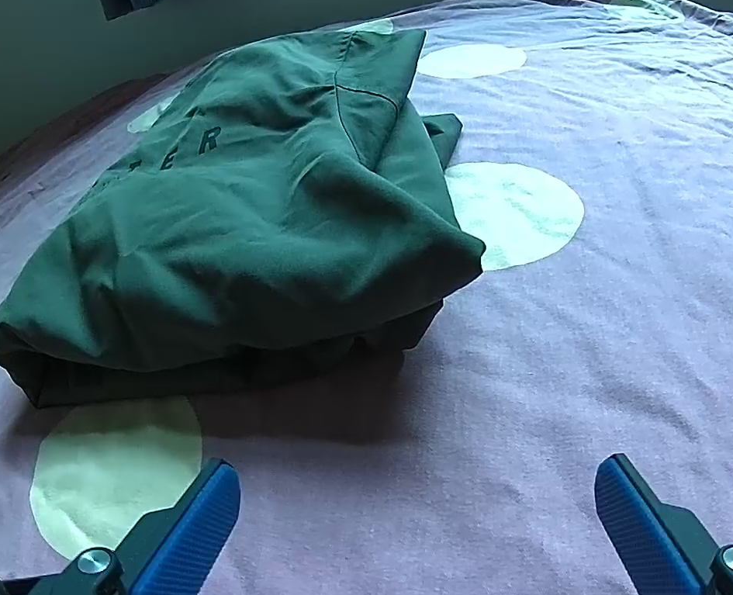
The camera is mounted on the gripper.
Prompt: What is the distance between the camera and the spot at pixel (600, 95)?
(A) 127 mm
(B) 342 mm
(C) 208 mm
(D) 77 mm
Response: B

Prompt: The spot at pixel (728, 119) vs the spot at pixel (661, 226): is the first one farther from the camera?
(A) Yes
(B) No
Response: A

Prompt: Need the closer of the spot at pixel (288, 136) and the spot at pixel (312, 301) to the camera.
(A) the spot at pixel (312, 301)
(B) the spot at pixel (288, 136)
Response: A

Prompt: How far does the spot at pixel (78, 565) lie from the point of view of this shot?
(A) 97 mm
(B) 144 mm
(C) 214 mm
(D) 66 mm
Response: D

